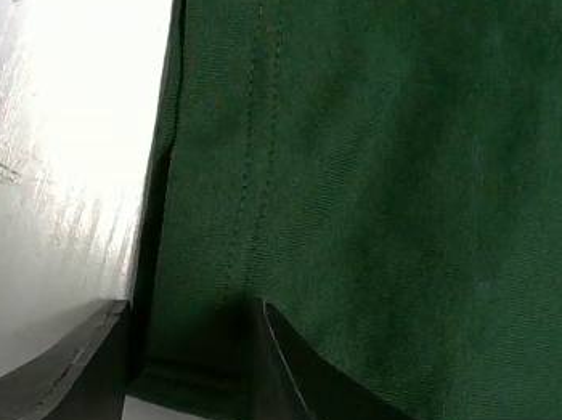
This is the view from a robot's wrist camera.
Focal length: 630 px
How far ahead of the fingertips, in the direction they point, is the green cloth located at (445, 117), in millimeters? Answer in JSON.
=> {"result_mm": 41}
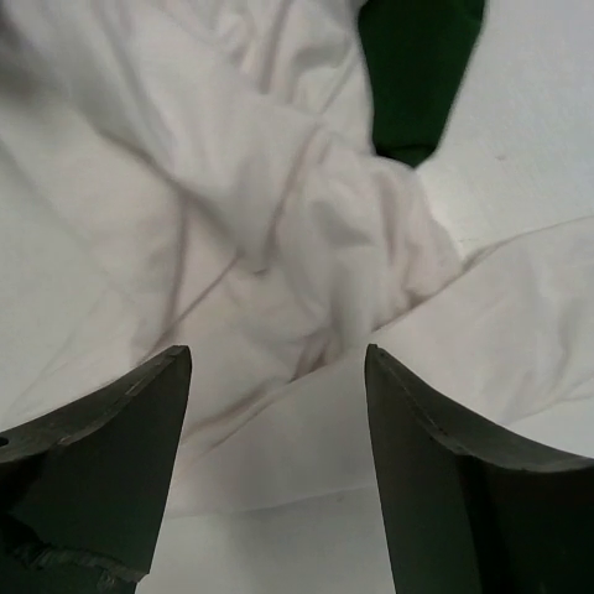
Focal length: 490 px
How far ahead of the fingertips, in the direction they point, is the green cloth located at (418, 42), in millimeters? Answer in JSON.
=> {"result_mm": 191}
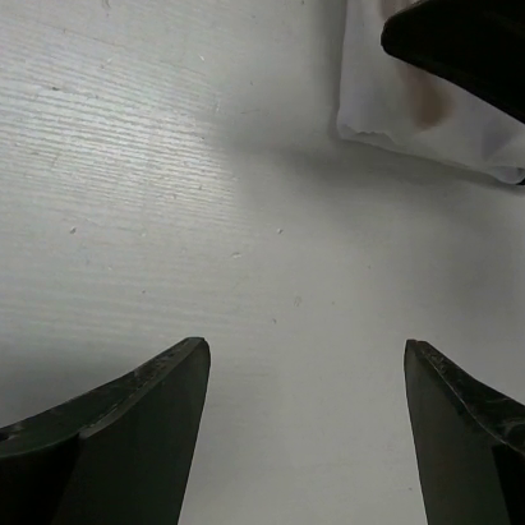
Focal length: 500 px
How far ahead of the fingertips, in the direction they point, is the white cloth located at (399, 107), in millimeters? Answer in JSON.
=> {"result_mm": 196}
